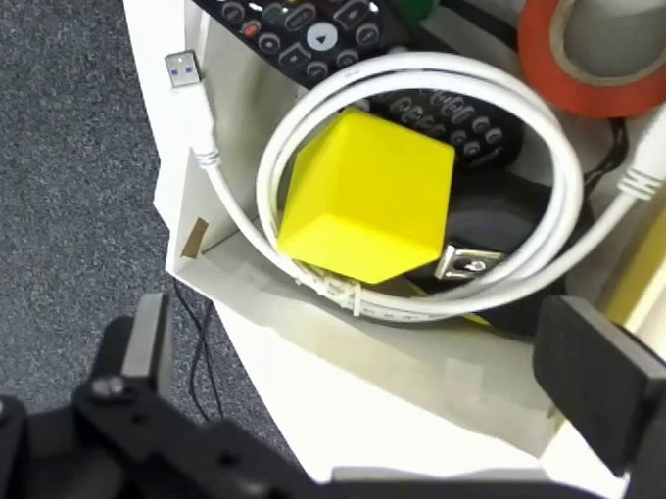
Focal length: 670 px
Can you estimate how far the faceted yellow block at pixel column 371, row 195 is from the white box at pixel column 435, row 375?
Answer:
3.5 inches
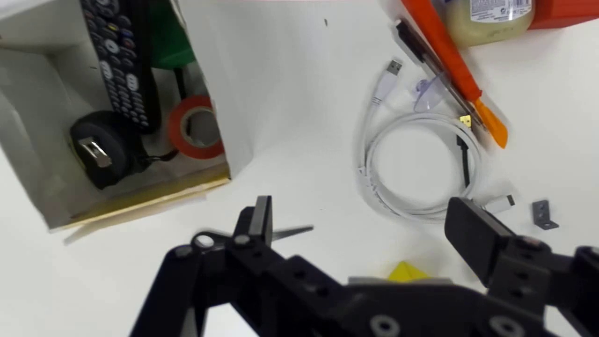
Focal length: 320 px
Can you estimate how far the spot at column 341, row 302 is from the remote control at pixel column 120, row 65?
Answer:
10.6 inches
